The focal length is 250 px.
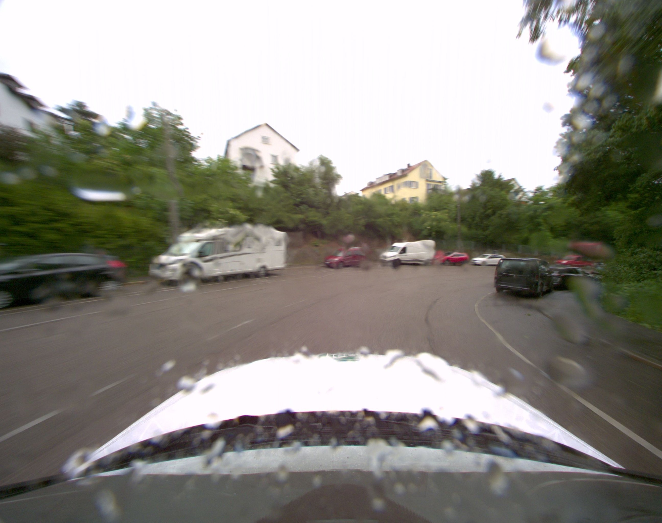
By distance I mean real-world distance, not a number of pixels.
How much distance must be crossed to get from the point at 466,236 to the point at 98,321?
4083 centimetres

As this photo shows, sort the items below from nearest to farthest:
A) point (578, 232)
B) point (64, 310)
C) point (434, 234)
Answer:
point (64, 310) → point (434, 234) → point (578, 232)

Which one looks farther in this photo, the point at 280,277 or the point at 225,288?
the point at 280,277

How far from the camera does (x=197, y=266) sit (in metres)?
11.5

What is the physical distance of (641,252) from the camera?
9588 millimetres

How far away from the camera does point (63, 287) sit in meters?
7.33

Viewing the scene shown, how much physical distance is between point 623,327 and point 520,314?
2.15m

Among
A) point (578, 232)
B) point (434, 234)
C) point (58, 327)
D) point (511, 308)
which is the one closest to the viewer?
point (58, 327)

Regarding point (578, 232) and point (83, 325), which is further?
point (578, 232)

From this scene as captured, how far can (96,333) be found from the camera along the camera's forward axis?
15.4ft

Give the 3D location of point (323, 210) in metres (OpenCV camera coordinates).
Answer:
(-1.40, -5.63, 28.36)

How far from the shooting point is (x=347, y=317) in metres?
6.41

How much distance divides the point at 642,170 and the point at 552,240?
3573 cm

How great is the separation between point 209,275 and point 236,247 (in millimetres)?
2020

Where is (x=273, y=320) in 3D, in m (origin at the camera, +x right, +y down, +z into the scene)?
(-1.47, 1.41, 5.88)

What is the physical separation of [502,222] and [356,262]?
23.1 metres

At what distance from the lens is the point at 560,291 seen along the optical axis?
13.9 meters

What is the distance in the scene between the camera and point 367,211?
109ft

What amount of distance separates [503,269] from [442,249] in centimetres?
2285

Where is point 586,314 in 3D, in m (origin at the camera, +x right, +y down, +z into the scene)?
(7.72, 1.65, 7.64)

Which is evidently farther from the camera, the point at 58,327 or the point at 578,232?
the point at 578,232

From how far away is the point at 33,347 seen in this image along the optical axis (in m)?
4.03

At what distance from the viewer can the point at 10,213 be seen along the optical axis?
30.6 ft
